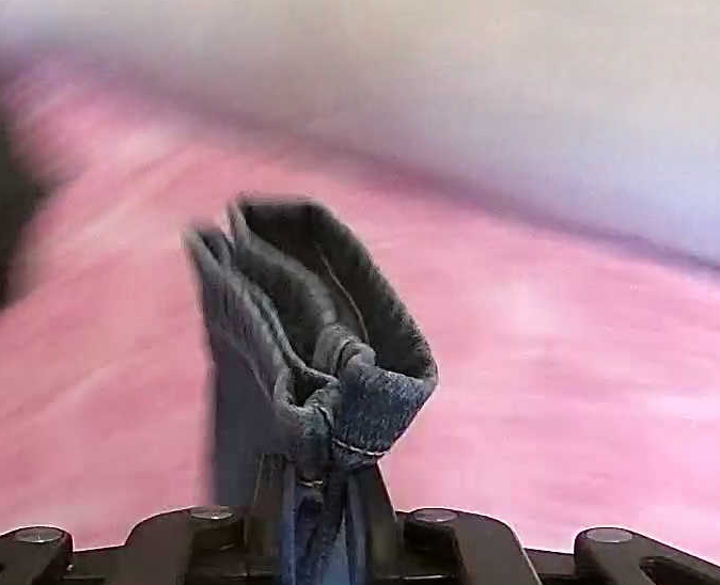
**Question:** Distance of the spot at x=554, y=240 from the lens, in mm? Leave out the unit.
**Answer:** 518

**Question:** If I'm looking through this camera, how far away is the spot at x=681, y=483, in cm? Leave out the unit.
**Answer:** 37.1

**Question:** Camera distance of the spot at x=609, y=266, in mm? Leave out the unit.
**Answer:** 507

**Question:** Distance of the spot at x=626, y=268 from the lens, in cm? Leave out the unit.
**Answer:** 50.7

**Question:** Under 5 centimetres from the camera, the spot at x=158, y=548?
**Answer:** No.

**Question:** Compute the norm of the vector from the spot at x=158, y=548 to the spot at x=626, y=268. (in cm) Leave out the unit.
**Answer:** 46.8

